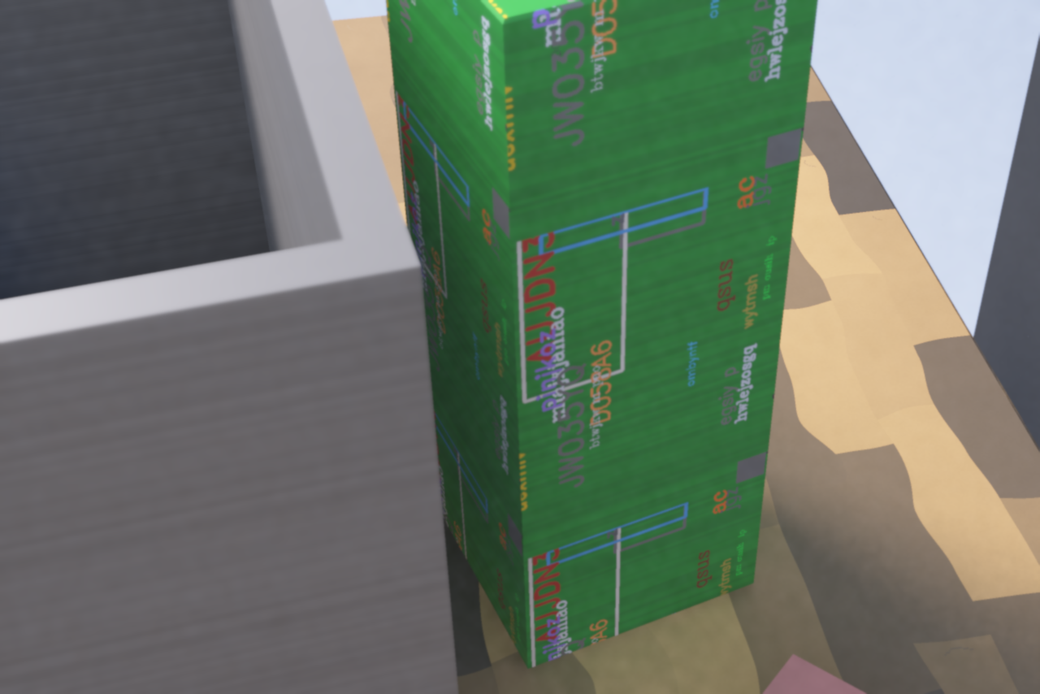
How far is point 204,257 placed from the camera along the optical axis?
0.546 m

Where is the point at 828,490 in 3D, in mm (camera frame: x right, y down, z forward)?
(98, 45, 476)

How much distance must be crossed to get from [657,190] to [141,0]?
0.221m

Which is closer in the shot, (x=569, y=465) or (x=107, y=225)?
(x=569, y=465)

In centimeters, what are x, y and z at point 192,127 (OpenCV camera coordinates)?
(-11.2, -7.5, 51.2)

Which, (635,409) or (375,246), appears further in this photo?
(635,409)

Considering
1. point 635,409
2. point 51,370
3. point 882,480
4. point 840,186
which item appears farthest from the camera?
point 840,186

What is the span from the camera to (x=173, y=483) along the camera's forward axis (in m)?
0.220

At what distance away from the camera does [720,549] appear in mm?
429

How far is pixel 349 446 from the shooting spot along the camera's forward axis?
0.737 ft

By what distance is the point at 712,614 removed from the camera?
0.439m

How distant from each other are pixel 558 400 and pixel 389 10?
0.103 metres

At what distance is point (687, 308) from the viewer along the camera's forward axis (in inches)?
14.32

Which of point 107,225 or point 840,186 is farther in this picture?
point 840,186

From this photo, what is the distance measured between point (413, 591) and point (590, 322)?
119 mm

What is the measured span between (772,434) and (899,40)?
1871 mm

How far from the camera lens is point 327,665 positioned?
25.5cm

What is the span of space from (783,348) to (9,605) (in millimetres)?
349

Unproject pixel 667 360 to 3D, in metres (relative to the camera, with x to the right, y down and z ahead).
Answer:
(0.037, 0.003, 0.372)

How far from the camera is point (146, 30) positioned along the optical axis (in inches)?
19.12

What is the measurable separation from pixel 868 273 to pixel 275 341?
38.9 centimetres

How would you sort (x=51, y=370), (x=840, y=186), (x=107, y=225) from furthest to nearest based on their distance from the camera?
(x=840, y=186) > (x=107, y=225) > (x=51, y=370)

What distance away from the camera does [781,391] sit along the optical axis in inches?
20.16
